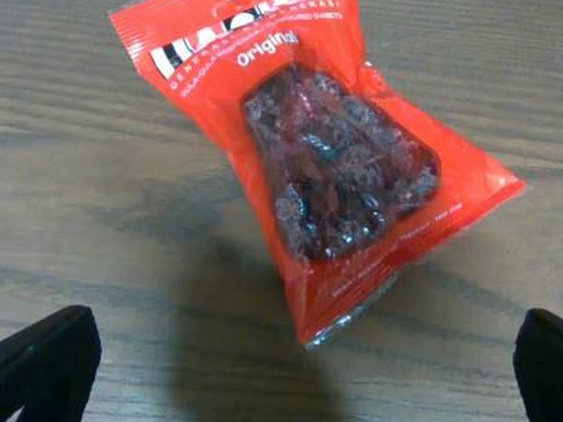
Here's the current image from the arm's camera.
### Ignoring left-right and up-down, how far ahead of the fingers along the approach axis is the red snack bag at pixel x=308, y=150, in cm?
9.4 centimeters forward.

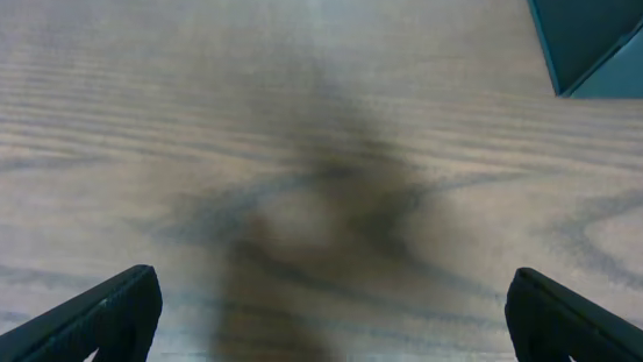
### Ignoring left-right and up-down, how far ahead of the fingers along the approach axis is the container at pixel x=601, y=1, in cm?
15.6 centimeters forward.

